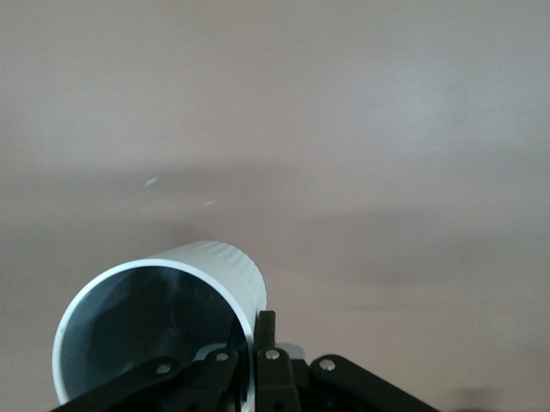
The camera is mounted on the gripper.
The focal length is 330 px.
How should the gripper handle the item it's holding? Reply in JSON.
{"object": "white hollow cylinder", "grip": "pinch the wall near the rim", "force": "gentle", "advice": "keep it steady and avoid squeezing hard"}
For the log: distance between point column 322, row 255 and the cup located at column 164, row 322? Answer in millimetres. Just the number.
198
How far is point column 201, row 94 from where the picture was taken? Answer in millimetres. Just the number.
336
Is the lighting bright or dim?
The lighting is fairly dim, with a soft sheen on the surface at the upper right.
Along the viewing direction, how far away is point column 86, row 216? Answer in millimetres. Just the number.
370
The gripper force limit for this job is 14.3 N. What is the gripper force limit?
The gripper force limit is 14.3 N.
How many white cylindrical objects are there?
There is one white cylindrical object.
